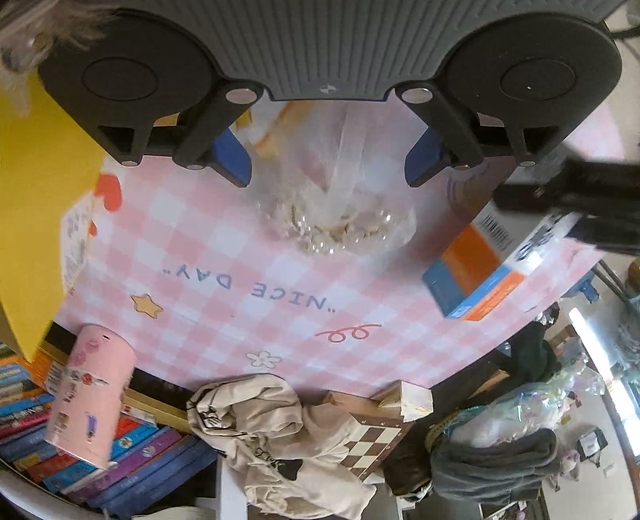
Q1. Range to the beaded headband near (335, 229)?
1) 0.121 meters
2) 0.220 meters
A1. 2

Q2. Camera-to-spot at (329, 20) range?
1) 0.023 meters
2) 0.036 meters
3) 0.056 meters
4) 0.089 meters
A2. 2

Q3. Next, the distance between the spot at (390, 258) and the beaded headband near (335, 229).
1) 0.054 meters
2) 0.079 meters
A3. 1

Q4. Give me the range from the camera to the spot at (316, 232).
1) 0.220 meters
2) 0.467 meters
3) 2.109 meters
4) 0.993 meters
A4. 1

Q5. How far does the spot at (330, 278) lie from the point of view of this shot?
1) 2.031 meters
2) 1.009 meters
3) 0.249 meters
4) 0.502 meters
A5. 3

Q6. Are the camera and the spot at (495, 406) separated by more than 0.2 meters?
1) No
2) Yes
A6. 2

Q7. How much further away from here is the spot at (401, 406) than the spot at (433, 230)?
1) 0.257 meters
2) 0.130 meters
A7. 2

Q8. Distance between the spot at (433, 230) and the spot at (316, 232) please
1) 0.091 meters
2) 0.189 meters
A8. 1

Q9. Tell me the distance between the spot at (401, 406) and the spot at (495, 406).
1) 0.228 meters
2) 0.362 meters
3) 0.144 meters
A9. 3

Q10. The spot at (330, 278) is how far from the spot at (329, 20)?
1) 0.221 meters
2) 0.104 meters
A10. 1

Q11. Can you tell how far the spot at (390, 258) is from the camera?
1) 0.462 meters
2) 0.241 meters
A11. 2

